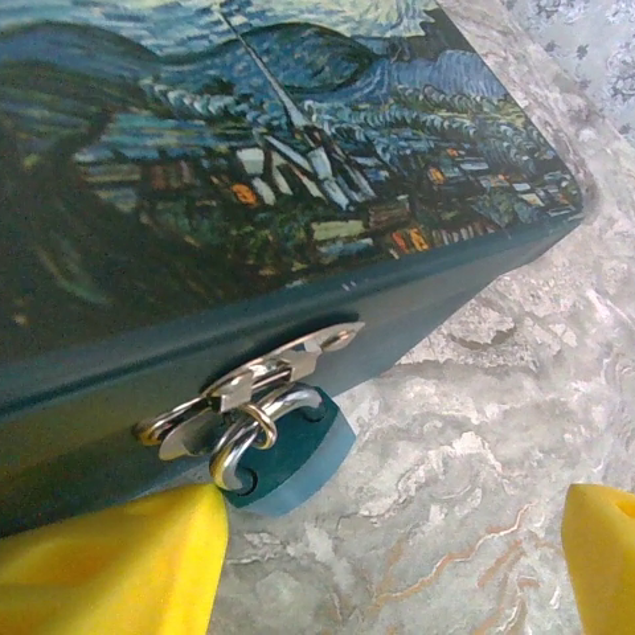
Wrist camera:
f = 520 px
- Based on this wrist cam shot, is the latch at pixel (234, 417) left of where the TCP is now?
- yep
